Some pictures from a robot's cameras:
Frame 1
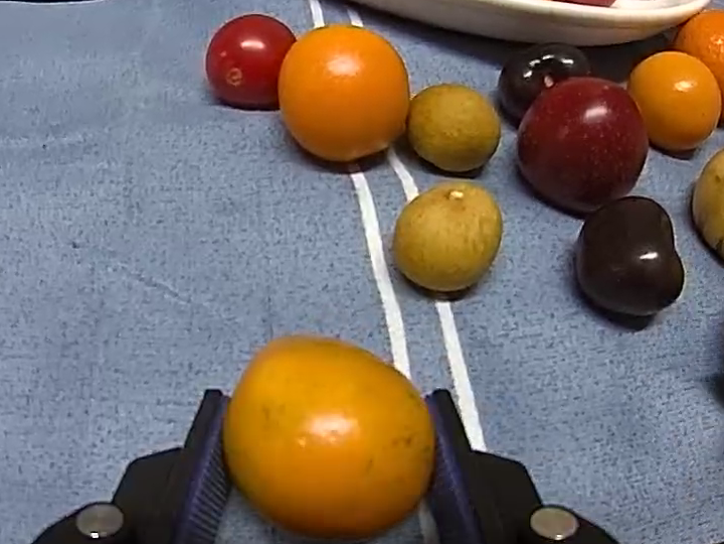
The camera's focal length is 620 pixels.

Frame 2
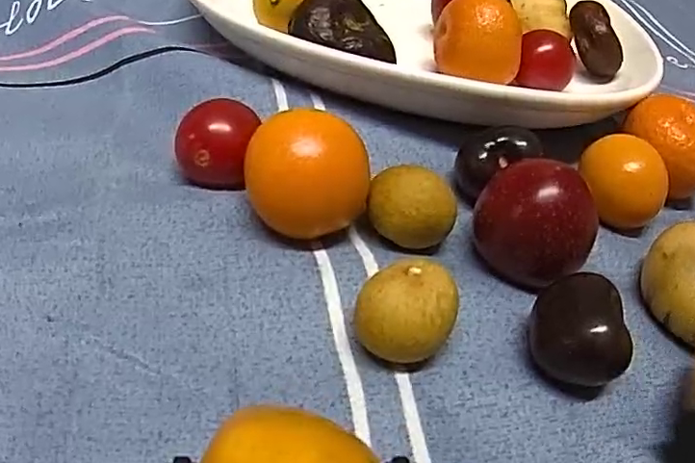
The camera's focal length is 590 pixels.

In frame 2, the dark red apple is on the right.
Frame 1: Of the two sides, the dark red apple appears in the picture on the right.
